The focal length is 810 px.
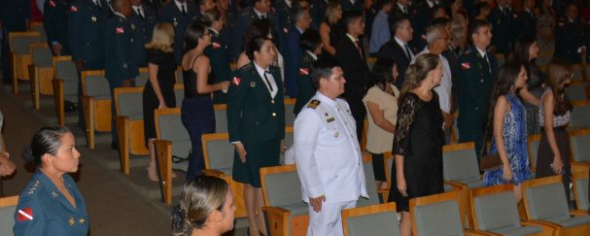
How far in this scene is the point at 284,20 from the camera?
9875mm

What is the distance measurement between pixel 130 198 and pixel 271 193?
1694mm

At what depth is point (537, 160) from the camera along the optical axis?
6.16 meters

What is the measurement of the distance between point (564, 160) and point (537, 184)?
0.64 meters

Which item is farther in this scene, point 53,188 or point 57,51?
point 57,51

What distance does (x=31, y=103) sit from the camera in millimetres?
8936

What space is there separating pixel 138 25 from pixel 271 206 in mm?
3313

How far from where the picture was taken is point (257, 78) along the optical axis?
543 cm

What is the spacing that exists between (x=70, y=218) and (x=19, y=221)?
194mm

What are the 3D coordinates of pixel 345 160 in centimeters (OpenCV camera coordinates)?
(30, 26, 490)

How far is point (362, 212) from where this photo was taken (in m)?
4.75

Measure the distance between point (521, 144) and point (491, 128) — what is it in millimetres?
365

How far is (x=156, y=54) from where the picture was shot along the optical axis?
6468mm

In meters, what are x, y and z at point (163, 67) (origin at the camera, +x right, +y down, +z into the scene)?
(-1.07, -0.41, 6.61)

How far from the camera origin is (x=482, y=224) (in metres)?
5.31

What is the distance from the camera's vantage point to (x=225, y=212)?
9.37 ft

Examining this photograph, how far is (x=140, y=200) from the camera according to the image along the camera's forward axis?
6.51 meters

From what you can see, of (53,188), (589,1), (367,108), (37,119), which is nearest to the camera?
(53,188)

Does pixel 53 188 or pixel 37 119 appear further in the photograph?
pixel 37 119

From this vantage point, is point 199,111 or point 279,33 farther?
point 279,33

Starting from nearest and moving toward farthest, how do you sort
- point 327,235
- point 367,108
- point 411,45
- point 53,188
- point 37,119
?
point 53,188 → point 327,235 → point 367,108 → point 37,119 → point 411,45

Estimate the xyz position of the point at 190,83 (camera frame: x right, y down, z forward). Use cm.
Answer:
(-77, -26, 597)

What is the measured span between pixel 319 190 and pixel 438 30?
92.7 inches
